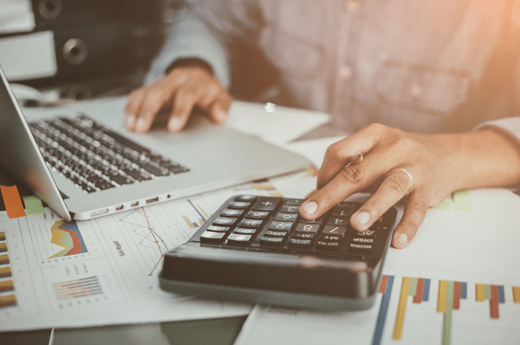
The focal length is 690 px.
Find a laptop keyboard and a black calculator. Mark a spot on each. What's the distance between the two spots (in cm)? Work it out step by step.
Laptop keyboard: pixel (97, 155), depth ≈ 63.4 cm
Black calculator: pixel (282, 256), depth ≈ 45.4 cm
Gap across the image ≈ 18.0 cm
Depth gap = 63.4 − 45.4 = 18.0 cm
Distance = √(gap across the image² + depth gap²) = √(18.0² + 18.0²) = 25.5 cm
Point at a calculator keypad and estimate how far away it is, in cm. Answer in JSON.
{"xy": [289, 228], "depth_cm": 48.8}
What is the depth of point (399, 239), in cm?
50.4
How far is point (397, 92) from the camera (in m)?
0.910
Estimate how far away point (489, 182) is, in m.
0.602
